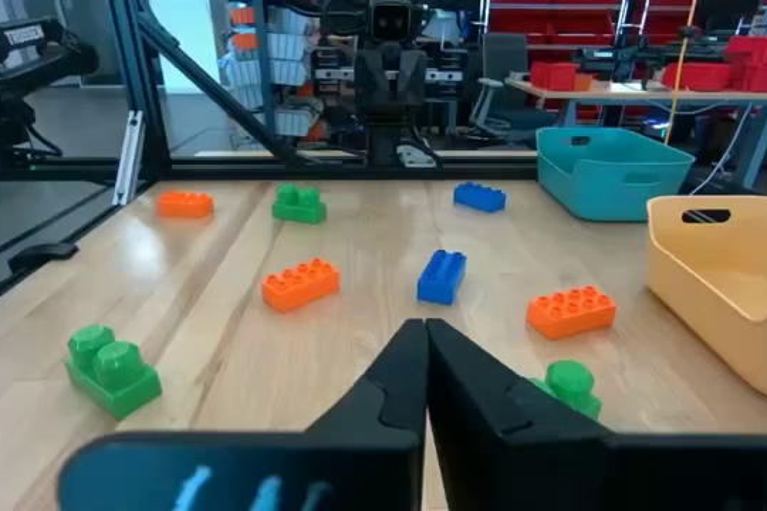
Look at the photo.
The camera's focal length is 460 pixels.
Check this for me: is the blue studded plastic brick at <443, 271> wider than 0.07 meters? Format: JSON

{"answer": false}

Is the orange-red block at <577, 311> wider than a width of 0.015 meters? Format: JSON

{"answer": true}

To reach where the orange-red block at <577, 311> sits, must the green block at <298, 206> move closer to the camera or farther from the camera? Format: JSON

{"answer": "closer"}

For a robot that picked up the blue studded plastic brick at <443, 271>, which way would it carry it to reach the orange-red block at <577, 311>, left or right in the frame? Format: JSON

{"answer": "right"}

